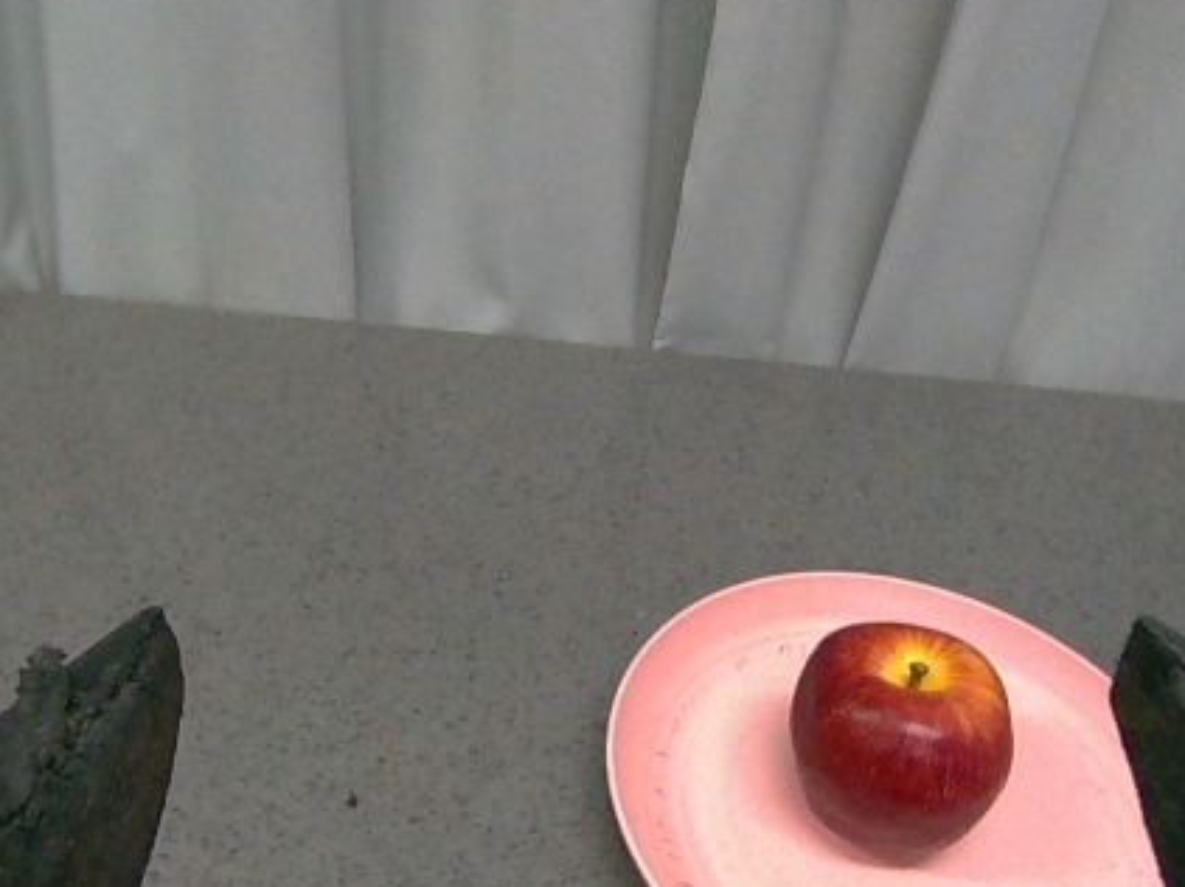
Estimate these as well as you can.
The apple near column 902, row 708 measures 7 cm across.
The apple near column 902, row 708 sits 38 cm from the camera.
